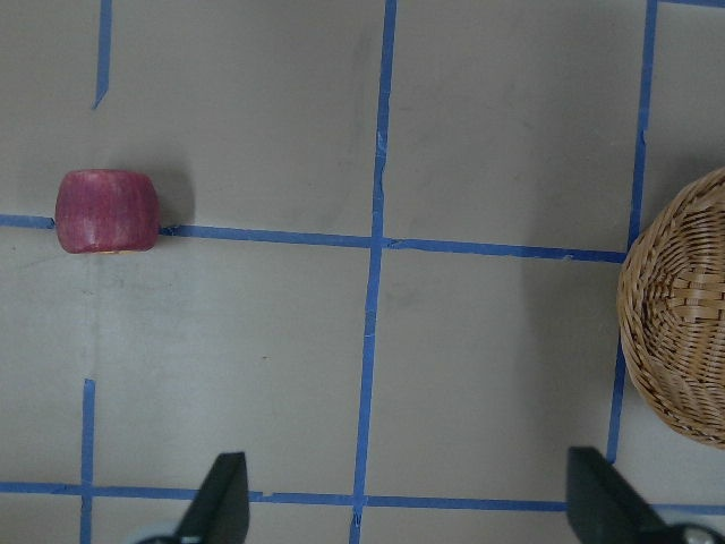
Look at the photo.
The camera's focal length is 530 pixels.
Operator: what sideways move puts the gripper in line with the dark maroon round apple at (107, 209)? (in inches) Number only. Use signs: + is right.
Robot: -8.2
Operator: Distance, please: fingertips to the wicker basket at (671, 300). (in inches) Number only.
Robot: 16.3
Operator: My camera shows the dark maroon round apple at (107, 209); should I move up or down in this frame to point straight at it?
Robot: up
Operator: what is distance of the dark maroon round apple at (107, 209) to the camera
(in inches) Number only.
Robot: 15.7
